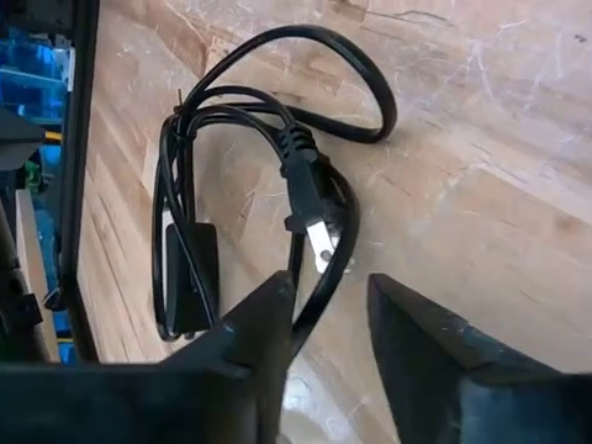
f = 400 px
What distance separates the spot at pixel [440, 22] from the camera? 4.4 inches.
How far does the spot at pixel [369, 202] sit from the spot at pixel [559, 284]? 2.3 inches.
Which of the spot at pixel [353, 402] and the spot at pixel [585, 273] is the camera farther from? The spot at pixel [353, 402].
the spot at pixel [359, 25] vs the spot at pixel [559, 284], which is further away The spot at pixel [359, 25].
Along the optical axis, what's the offset from the spot at pixel [452, 328] to the spot at pixel [369, 202]? 2.3 inches.
Now find how far the spot at pixel [353, 402] is from the spot at pixel [359, 25]. 5.1 inches.
